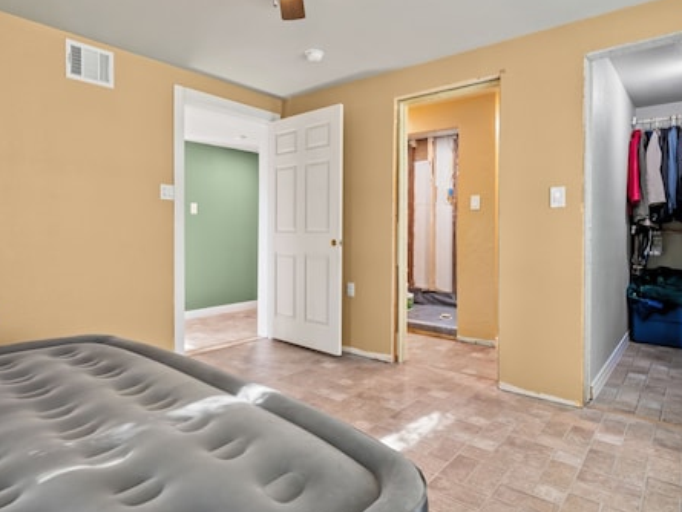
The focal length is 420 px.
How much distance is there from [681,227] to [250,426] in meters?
4.73

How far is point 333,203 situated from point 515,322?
5.40 feet

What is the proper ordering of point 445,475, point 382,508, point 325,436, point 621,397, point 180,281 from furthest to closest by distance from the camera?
1. point 180,281
2. point 621,397
3. point 445,475
4. point 325,436
5. point 382,508

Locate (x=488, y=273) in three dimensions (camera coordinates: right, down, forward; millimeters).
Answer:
(1347, 153, 3899)

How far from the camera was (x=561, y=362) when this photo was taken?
2643mm

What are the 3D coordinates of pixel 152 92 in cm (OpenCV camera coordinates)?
(-142, -123, 304)

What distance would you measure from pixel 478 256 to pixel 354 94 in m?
1.87

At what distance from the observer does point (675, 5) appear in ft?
7.24

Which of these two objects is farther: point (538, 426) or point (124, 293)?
point (124, 293)

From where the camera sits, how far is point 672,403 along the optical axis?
8.65 feet

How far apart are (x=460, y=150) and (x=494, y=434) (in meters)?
2.63

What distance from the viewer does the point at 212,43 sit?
2.75 metres

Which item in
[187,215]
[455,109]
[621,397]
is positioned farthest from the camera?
[187,215]

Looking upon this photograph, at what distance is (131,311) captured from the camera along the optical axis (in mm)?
3013

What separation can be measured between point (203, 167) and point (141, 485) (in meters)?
4.81

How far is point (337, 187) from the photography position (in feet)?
11.3

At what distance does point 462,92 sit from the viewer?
305cm

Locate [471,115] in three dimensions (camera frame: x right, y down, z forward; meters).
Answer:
(1.23, -1.33, 3.93)

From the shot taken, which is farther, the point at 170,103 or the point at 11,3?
the point at 170,103

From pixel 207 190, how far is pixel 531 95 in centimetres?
390

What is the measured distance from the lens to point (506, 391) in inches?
112

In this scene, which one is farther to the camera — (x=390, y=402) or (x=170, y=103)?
(x=170, y=103)

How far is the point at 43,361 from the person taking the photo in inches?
58.4
